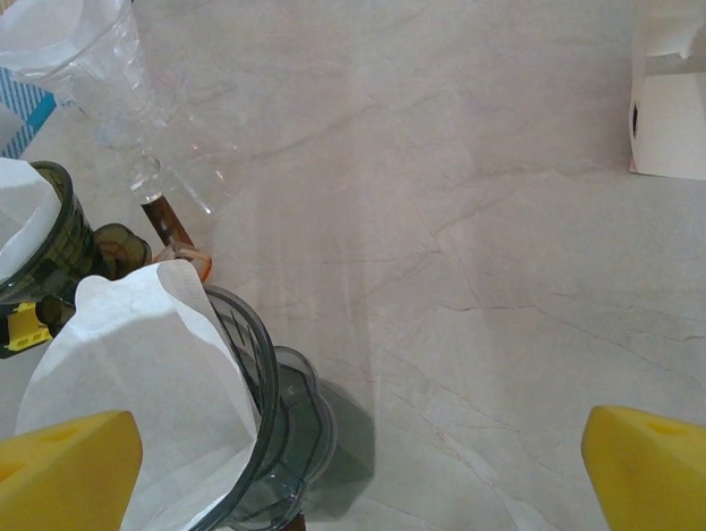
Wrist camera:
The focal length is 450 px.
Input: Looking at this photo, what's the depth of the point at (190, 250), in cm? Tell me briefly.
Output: Approximately 39.1 cm.
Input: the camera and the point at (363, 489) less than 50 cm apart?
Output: Yes.
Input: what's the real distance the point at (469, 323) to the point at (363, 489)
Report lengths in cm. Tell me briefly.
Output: It's about 13.5 cm.
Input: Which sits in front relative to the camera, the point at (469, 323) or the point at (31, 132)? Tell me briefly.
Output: That would be the point at (469, 323).
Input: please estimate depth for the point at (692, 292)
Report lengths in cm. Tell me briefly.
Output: 28.8 cm, roughly.
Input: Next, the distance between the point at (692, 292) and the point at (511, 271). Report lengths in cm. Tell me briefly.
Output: Around 11.3 cm.
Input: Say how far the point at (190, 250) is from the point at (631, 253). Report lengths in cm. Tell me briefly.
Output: ~34.8 cm
